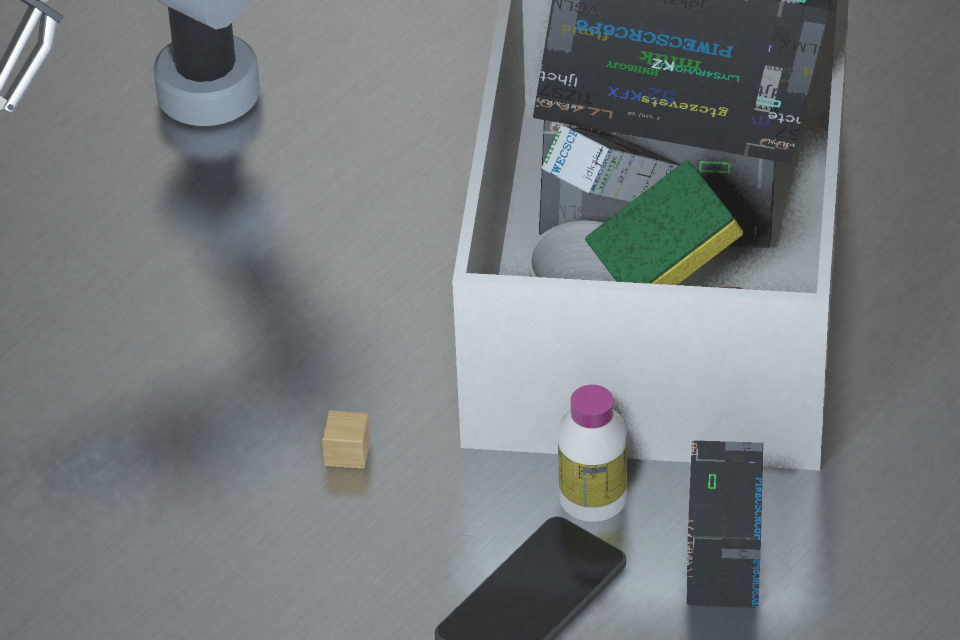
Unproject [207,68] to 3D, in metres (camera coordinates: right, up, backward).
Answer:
(-0.215, 0.198, -2.912)

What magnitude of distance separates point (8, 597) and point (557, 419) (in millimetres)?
409

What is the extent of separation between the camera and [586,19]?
2.631 m

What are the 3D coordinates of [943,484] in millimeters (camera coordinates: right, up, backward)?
(331, -118, -2643)

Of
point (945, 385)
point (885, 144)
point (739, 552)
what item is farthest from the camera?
point (885, 144)

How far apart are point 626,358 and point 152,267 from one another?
42.6cm

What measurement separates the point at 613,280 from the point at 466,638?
13.28 inches

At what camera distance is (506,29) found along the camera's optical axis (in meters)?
2.750

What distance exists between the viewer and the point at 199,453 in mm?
2685

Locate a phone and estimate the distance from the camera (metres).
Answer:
(537, 587), 2.575 metres

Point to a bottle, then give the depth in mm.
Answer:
(592, 456), 2579 mm

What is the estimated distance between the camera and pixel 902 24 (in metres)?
2.998

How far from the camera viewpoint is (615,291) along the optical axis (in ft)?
8.369

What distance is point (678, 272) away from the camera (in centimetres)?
264.9

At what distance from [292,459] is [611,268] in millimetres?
270

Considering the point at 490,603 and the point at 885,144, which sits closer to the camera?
the point at 490,603

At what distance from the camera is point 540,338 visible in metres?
2.592

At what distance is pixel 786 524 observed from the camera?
2620 millimetres

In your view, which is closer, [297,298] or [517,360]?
[517,360]
